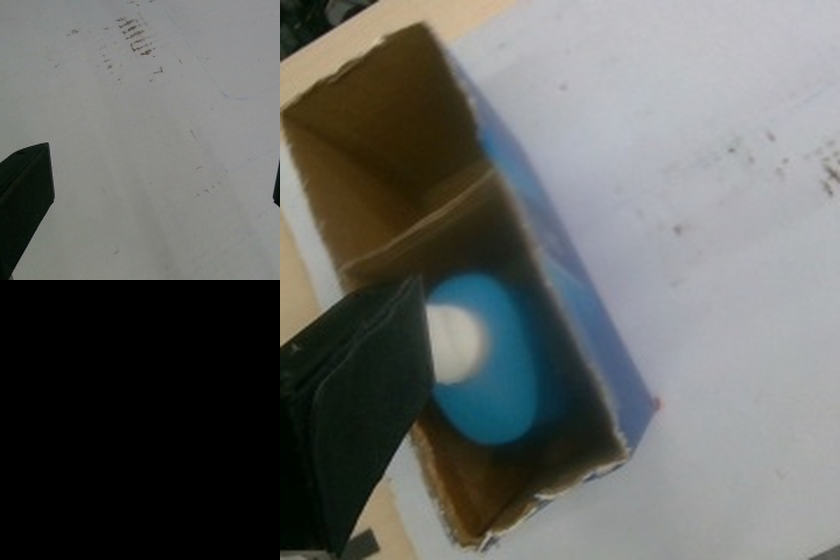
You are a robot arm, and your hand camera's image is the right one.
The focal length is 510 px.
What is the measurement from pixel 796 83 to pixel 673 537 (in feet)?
1.185

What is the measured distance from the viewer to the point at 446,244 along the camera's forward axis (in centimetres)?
29.1

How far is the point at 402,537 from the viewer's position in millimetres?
421

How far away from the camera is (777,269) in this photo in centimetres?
37.1

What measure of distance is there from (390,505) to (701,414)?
0.263m

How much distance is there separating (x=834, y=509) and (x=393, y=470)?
0.342 meters

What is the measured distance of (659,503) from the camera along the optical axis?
1.227ft

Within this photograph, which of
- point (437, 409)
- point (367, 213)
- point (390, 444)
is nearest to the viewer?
point (390, 444)

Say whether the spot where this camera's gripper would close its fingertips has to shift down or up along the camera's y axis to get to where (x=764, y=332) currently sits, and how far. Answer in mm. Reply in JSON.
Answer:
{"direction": "down", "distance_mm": 32}

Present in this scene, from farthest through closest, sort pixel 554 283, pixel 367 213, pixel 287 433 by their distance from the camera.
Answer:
pixel 367 213 > pixel 554 283 > pixel 287 433

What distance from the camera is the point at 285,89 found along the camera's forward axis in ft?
1.665

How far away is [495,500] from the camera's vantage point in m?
0.279

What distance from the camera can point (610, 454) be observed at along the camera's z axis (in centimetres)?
23.9

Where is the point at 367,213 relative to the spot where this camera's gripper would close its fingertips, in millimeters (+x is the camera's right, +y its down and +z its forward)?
(-139, -49, 215)

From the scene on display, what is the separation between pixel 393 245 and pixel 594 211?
0.603ft

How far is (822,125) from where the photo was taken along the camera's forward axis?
37.4cm

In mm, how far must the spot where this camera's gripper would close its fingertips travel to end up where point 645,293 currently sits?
284

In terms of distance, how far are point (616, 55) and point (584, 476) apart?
1.105 ft

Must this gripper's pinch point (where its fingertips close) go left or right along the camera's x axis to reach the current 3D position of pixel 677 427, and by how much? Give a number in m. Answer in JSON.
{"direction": "right", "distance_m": 0.071}

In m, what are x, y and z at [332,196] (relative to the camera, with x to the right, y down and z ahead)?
(-0.128, -0.047, 0.298)

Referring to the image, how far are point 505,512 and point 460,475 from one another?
31 millimetres

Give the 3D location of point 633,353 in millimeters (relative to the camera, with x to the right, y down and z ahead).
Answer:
(57, 57, 388)

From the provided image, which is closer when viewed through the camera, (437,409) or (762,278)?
(437,409)

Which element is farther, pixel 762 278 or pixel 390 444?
pixel 762 278

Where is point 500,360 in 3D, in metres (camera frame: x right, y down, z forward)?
(-0.026, 0.036, 0.232)

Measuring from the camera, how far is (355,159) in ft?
1.142

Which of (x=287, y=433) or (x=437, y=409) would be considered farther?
(x=437, y=409)
